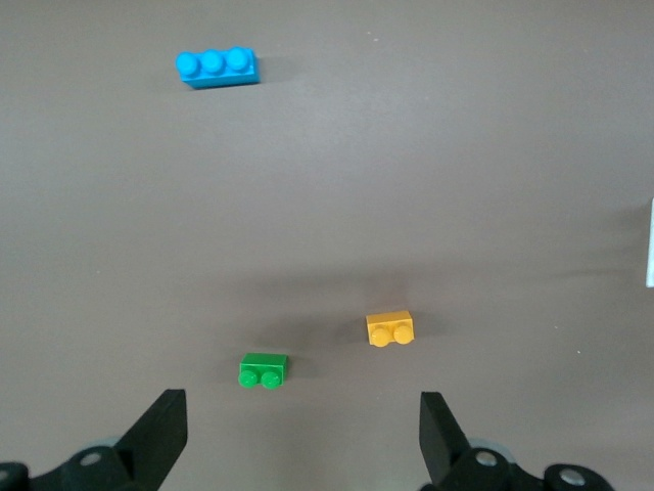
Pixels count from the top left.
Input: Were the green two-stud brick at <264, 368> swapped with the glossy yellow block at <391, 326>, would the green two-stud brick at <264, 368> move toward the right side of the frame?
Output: yes
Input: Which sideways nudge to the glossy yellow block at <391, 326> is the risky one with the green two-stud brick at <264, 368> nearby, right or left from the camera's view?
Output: left
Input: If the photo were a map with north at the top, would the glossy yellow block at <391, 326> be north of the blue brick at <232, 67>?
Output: no
